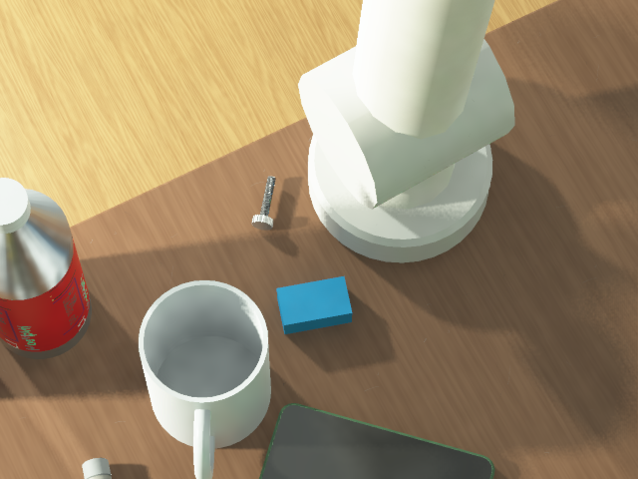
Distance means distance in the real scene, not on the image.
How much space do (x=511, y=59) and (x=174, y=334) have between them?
317 mm

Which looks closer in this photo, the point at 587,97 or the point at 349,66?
the point at 349,66

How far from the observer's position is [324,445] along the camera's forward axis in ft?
4.14

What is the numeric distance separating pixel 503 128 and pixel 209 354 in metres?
0.25

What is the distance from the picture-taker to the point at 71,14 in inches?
82.09

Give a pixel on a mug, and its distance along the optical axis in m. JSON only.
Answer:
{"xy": [206, 361], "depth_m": 1.287}

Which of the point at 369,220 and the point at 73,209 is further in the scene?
the point at 73,209

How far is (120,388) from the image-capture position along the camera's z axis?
1.28 m

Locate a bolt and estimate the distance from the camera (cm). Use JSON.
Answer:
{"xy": [263, 217], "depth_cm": 131.7}

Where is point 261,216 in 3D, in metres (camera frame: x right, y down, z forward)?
(-0.039, -0.016, 1.317)

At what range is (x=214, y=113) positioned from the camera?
80.33 inches

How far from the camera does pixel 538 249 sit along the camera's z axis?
52.11 inches

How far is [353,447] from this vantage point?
1.26m

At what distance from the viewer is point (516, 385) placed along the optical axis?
1286 mm

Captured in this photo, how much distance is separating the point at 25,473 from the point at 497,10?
99.3 cm

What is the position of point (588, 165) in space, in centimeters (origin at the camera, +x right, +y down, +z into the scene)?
(18.6, -5.1, 134.8)

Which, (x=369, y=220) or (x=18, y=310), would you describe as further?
(x=369, y=220)

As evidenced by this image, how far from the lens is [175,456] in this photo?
4.155 ft

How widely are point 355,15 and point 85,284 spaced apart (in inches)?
34.72
